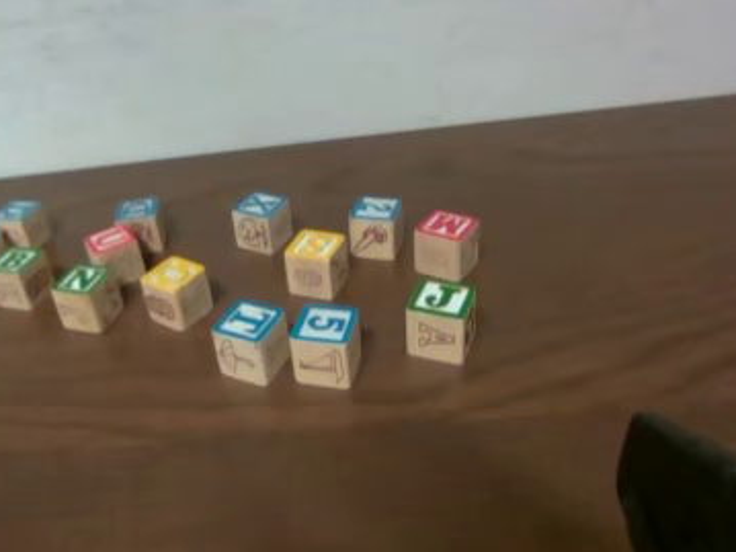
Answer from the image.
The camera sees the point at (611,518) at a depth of 28 cm.
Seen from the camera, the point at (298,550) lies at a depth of 27 cm.
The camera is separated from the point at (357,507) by 29 cm.
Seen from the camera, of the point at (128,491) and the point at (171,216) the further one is the point at (171,216).
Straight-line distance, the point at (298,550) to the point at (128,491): 9 cm.
